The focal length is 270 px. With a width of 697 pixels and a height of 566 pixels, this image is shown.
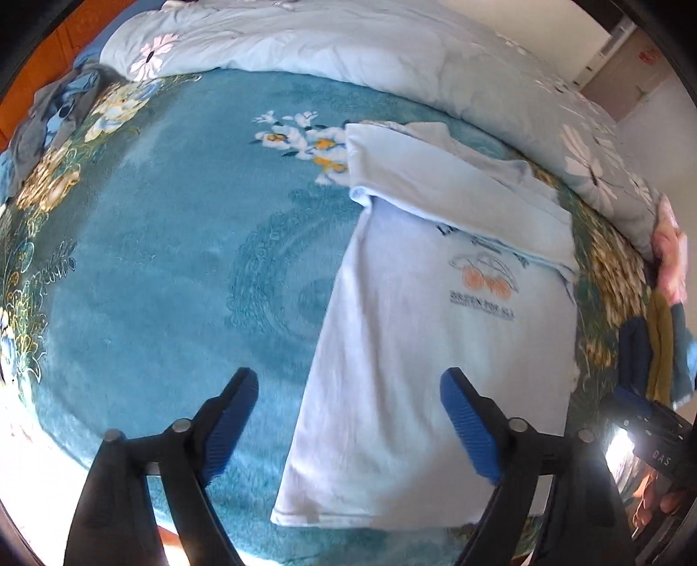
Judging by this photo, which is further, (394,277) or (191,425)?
(394,277)

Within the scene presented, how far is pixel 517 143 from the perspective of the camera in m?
0.331

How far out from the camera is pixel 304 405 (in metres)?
0.209

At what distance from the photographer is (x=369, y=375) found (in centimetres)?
21.8

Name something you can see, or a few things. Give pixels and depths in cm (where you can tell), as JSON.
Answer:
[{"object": "teal floral blanket", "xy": [174, 261], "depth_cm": 22.6}, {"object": "pale blue T-shirt", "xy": [435, 340], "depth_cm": 23.5}, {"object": "light blue flowered duvet", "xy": [348, 39]}]

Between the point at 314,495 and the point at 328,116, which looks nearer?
the point at 314,495

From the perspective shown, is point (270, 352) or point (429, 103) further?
point (429, 103)

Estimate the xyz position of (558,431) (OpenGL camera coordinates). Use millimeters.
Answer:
(268, -171, -226)

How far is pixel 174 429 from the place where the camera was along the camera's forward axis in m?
0.065

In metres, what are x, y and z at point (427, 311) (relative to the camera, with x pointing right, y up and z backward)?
(0.074, -0.014, -0.240)

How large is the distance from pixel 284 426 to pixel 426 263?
20.1 cm

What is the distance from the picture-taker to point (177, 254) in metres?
0.228

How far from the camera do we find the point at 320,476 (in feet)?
0.630

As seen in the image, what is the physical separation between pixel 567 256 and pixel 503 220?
0.127 m

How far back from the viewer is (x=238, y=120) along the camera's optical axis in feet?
0.900

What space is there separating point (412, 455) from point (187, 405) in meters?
0.209

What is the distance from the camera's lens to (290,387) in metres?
0.215

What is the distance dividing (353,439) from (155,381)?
0.630 feet
